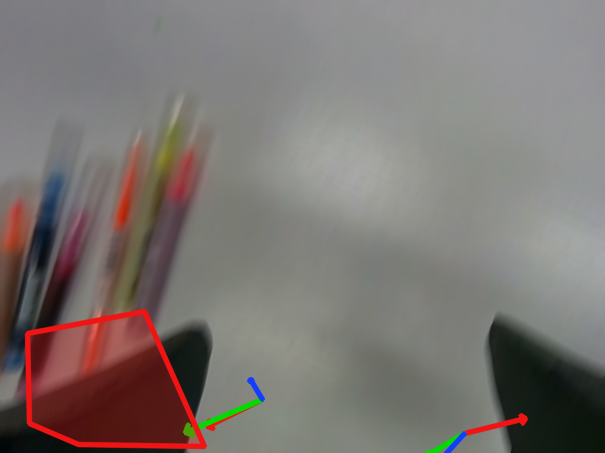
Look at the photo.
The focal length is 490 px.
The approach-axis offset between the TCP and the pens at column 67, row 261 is 3.6 inches.
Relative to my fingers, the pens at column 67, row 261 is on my left.
